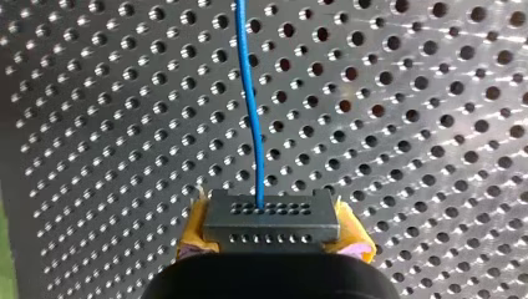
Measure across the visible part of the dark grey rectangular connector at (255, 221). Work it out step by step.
Physical size ≈ 4.0 cm
Endpoints: (204, 221), (338, 221)
Size in pixels = 338 - 204 = 134 px
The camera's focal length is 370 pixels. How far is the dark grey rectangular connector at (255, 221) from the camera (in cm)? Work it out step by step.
Depth = focal length * physical size / size in pixels = 370 * 4.0 / 134 = 11.0 cm
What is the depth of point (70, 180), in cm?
29.3
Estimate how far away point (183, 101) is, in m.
0.250
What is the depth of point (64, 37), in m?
0.247
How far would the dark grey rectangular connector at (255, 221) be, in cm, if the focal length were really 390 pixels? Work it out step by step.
Depth = focal length * physical size / size in pixels = 390 * 4.0 / 134 = 11.6 cm
